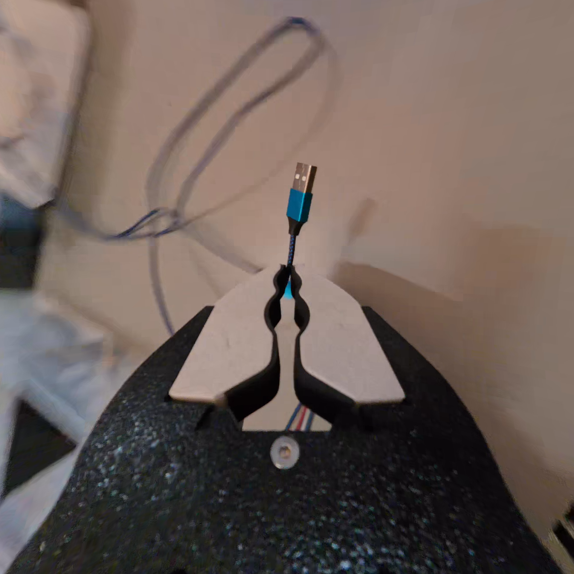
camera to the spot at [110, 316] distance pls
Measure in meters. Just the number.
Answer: 0.296
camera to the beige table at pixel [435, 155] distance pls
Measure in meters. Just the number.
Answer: 0.176
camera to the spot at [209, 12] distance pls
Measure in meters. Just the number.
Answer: 0.219
